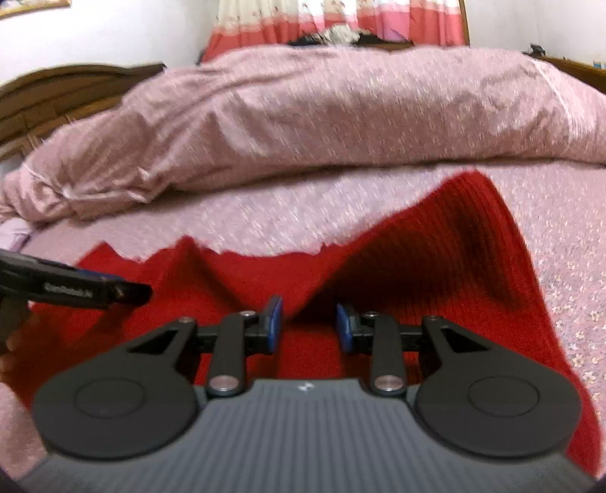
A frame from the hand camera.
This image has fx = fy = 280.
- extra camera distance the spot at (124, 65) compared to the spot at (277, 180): 89.3 cm
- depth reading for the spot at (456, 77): 36.1 cm
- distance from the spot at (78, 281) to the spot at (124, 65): 201.2 cm
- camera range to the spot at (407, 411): 4.6 cm
